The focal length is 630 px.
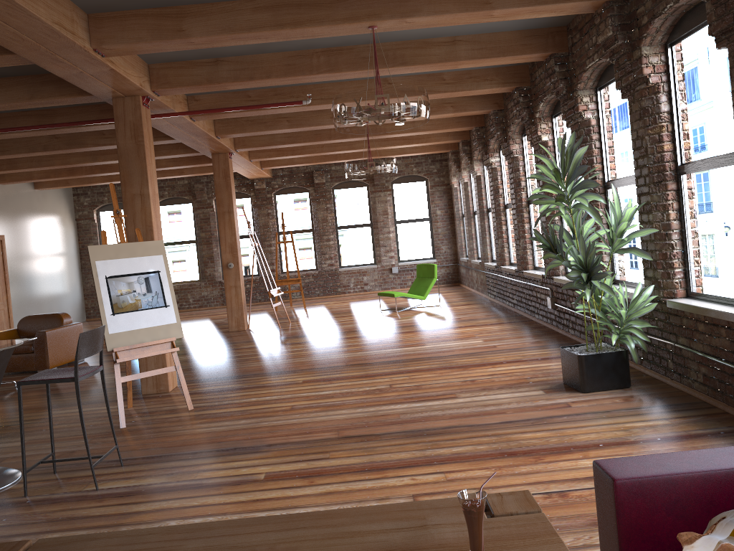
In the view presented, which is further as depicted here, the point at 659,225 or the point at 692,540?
the point at 659,225

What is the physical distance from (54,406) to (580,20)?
650 cm

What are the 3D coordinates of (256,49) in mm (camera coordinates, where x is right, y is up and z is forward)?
(-1109, 1976, 6400)

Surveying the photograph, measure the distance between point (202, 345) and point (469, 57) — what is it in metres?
5.87

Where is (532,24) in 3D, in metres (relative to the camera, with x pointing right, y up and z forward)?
(1.67, 2.24, 6.41)

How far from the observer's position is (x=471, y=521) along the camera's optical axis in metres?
1.60

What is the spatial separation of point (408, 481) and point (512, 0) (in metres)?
3.75

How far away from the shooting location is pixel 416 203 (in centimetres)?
1601

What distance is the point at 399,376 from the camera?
6.31 metres

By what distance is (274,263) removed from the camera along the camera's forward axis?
15.8 m

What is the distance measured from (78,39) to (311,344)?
5.11 m

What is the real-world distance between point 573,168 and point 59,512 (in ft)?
14.0

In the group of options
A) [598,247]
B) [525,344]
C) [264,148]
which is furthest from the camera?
[264,148]

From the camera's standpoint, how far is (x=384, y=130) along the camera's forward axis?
5.63 metres

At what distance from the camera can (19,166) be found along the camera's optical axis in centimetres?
1089

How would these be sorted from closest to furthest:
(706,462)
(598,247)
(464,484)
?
(706,462)
(464,484)
(598,247)

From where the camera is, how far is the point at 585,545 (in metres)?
2.73

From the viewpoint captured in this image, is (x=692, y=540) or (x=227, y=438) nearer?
(x=692, y=540)

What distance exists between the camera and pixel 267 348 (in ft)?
29.0

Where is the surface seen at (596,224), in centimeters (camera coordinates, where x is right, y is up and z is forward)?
(236, 23, 655)

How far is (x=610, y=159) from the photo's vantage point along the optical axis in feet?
20.9

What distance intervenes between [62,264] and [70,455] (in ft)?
36.8

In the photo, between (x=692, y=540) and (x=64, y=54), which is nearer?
(x=692, y=540)
